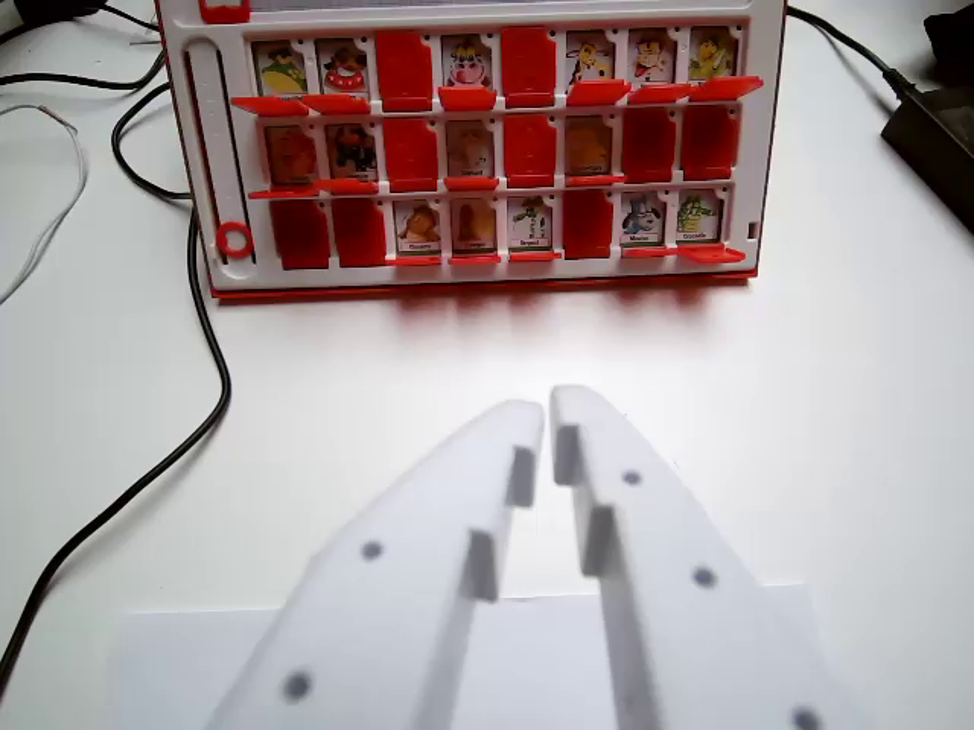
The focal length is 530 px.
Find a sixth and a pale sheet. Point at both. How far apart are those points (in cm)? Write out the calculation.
Sixth: pixel (586, 224), depth ≈ 29.1 cm
Pale sheet: pixel (166, 668), depth ≈ 21.2 cm
Difference across the image ≈ 27.1 cm
Depth difference = 29.1 - 21.2 = 7.9 cm
Total distance = √(difference across the image² + depth difference²) = √(27.1² + 7.9²) = 28.2 cm
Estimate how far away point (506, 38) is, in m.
0.266
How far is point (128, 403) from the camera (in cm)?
27.4
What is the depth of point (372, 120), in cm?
27.7
